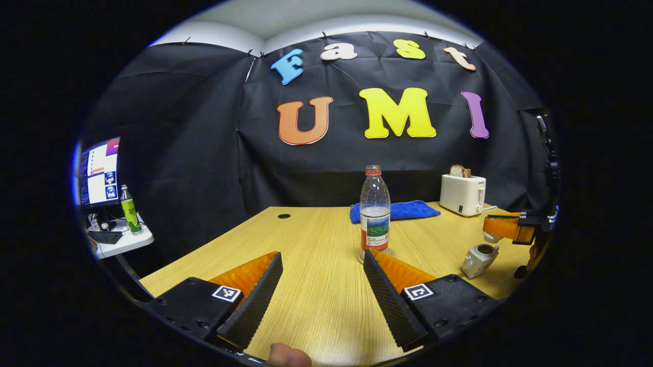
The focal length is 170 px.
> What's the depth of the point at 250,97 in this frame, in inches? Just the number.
29
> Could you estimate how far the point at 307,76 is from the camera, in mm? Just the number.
681
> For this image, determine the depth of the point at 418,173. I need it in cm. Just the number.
62
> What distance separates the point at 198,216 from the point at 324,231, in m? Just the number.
0.61
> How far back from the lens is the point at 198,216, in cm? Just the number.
59
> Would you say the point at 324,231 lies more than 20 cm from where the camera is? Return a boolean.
true
